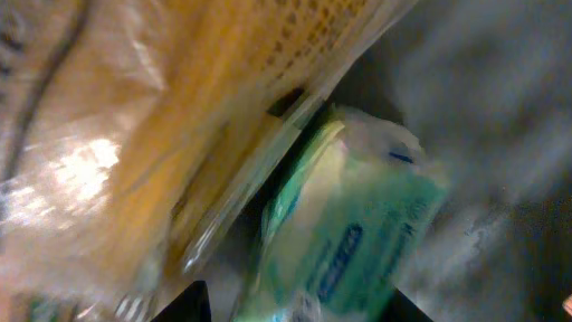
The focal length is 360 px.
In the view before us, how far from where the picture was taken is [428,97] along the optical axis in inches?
5.31

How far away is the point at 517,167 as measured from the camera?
14.0 centimetres

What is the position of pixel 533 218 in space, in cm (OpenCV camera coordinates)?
(10.2, 2.4, 14.6)

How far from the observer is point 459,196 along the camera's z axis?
0.145 meters

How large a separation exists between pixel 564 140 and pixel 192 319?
146 mm

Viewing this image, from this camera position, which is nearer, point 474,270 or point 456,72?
point 456,72

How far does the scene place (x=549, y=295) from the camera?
0.155 m

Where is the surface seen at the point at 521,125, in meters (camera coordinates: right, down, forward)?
(0.089, -0.013, 0.136)

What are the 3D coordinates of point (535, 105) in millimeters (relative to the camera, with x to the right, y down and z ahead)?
(93, -21, 133)

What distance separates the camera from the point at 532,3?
123 mm

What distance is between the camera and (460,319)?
0.162 meters

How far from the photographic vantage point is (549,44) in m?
0.126

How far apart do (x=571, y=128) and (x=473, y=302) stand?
0.274ft

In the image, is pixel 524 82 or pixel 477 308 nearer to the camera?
pixel 524 82

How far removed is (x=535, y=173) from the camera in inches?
5.54

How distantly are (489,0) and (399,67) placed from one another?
37 mm

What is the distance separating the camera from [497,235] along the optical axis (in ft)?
0.489

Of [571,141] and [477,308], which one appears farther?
[477,308]

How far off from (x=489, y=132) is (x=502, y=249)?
0.173 feet

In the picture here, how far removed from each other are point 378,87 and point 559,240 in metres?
0.102

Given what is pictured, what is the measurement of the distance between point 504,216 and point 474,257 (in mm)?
22
